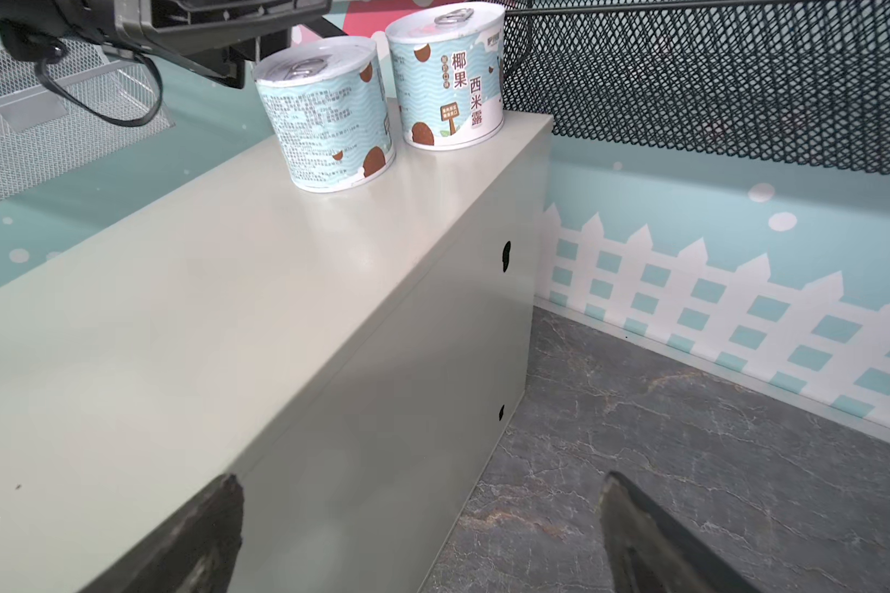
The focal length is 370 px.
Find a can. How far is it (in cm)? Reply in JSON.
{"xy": [321, 89], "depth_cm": 19.3}
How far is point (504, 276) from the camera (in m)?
0.280
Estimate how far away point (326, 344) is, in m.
0.148
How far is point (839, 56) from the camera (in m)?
0.180
